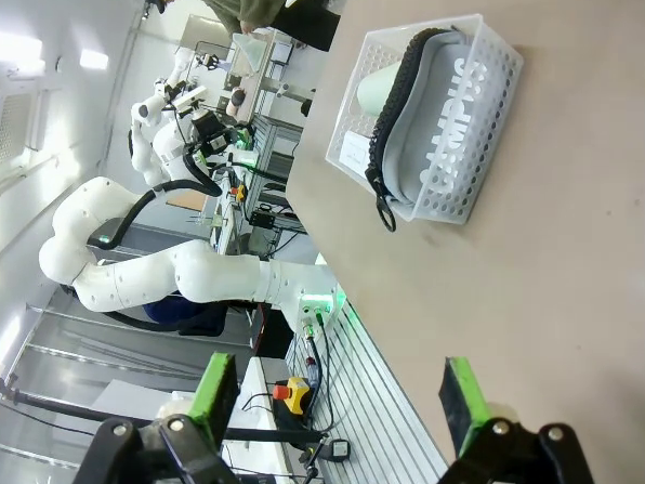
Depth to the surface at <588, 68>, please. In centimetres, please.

26.3

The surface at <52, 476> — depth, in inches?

77.0

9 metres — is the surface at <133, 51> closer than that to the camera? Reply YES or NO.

YES

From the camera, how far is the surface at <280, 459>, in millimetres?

995

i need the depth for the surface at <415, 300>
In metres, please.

0.529

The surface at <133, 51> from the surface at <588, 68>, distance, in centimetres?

555.8

